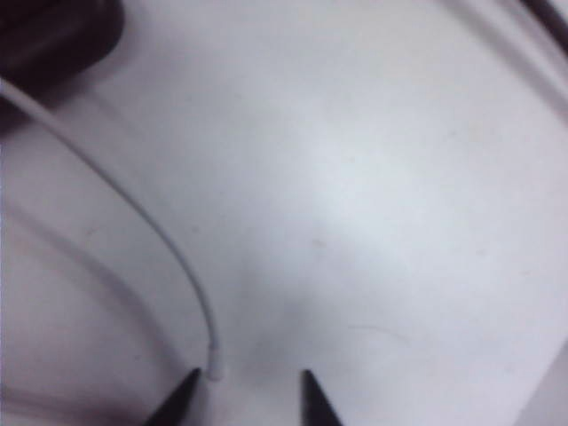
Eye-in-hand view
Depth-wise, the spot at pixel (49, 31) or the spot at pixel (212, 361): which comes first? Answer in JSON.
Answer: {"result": "spot at pixel (49, 31)"}
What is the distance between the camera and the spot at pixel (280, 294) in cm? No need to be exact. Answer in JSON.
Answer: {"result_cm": 14}
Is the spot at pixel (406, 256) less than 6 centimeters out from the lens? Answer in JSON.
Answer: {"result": false}
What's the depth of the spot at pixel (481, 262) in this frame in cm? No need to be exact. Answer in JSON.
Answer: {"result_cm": 14}
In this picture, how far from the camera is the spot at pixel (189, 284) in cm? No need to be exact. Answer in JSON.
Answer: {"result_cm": 13}
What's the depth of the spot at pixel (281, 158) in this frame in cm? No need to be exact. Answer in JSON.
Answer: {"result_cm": 14}
